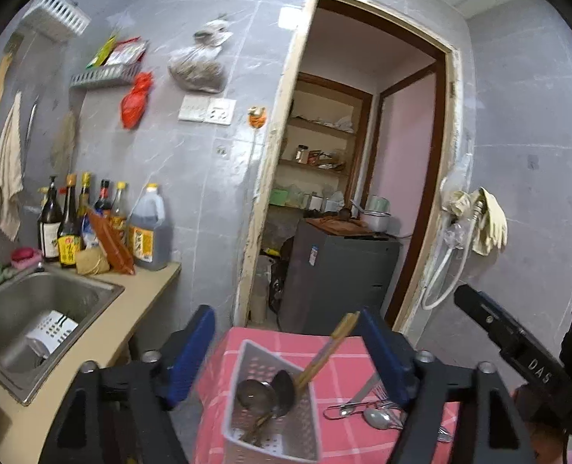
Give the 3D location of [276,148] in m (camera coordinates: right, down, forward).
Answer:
(-0.029, -0.264, 0.717)

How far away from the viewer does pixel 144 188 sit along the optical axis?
0.667 metres

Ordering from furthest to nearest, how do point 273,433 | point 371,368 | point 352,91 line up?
point 352,91
point 371,368
point 273,433

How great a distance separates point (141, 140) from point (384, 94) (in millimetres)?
1901

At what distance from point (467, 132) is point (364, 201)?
45.48 inches

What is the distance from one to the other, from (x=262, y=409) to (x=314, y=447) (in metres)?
0.082

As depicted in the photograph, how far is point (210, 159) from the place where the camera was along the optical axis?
0.682 metres

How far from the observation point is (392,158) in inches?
60.47

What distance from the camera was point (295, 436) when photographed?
0.621 ft

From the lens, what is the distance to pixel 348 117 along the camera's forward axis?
1.975m

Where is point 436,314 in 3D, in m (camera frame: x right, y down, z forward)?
(0.675, 0.359, 0.868)

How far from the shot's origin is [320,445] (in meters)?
0.131

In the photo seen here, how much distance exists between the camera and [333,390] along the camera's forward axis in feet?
1.122

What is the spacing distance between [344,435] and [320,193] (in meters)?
2.021

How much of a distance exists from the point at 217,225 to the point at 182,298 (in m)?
0.291

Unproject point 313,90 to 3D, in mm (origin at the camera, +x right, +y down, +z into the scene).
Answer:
(244, -1290, 1884)

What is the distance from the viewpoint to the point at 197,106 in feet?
2.068

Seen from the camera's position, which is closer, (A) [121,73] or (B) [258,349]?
(B) [258,349]

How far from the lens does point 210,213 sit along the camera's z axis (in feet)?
2.352

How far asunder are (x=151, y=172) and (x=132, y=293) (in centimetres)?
38.5

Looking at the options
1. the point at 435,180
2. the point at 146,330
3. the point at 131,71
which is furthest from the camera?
the point at 435,180

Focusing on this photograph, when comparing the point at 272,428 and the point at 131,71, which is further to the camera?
the point at 131,71

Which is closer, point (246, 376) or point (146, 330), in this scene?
point (246, 376)
